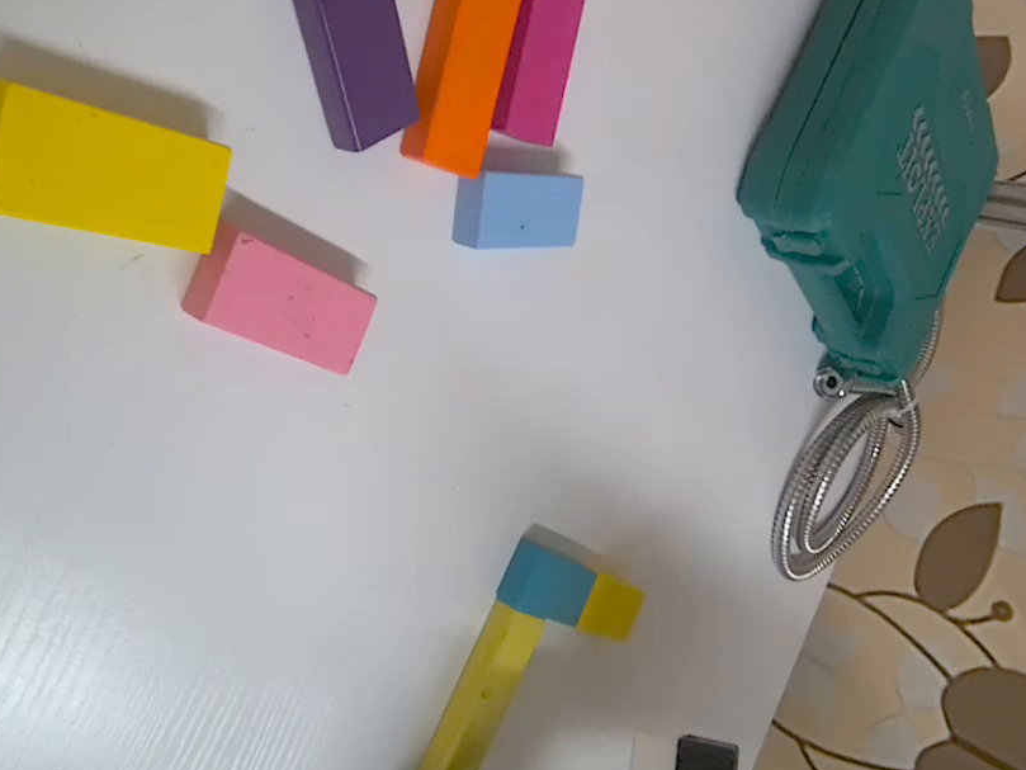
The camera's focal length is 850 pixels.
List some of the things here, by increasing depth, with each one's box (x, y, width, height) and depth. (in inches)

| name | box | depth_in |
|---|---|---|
| pink block | [183, 226, 194, 148] | 10.2 |
| blue block | [454, 171, 129, 79] | 12.8 |
| blue block | [496, 537, 103, 91] | 16.3 |
| yellow block | [577, 573, 67, 68] | 18.4 |
| coiled gray cable | [774, 322, 166, 258] | 26.0 |

